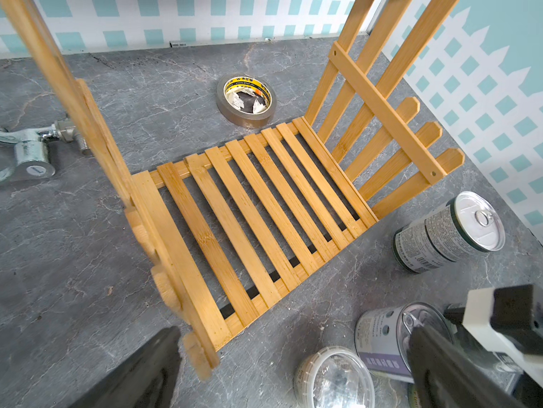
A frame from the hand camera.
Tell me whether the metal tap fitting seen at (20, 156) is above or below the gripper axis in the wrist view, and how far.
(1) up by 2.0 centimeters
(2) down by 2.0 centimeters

1

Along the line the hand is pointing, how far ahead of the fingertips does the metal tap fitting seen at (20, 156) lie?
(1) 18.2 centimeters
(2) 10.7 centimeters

1

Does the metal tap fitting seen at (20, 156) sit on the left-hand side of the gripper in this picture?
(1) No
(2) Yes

2

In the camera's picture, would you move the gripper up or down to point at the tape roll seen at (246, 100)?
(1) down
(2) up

2

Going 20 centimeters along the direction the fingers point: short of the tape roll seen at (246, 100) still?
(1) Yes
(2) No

1

